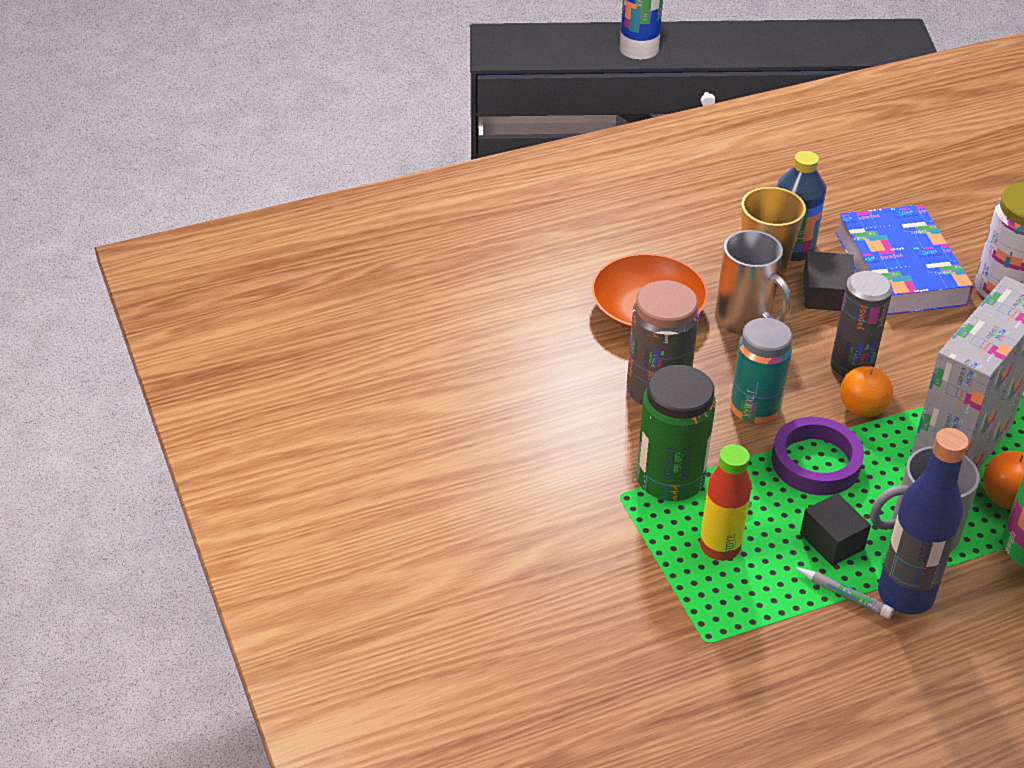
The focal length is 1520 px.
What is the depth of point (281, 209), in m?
2.082
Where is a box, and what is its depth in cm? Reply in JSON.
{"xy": [979, 376], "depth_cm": 156.7}
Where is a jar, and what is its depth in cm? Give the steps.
Location: (675, 432)
Opposite edges: (668, 500), (683, 365)
Span in pixels = √((683 - 668)² + (500 - 365)²) = 136 px
Physical span ≈ 15.6 cm
Distance from the camera = focal length · physical span / span in pixels = 1520 · 15.6 / 136 = 174.4 cm
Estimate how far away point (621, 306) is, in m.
1.935
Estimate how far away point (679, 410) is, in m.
1.600
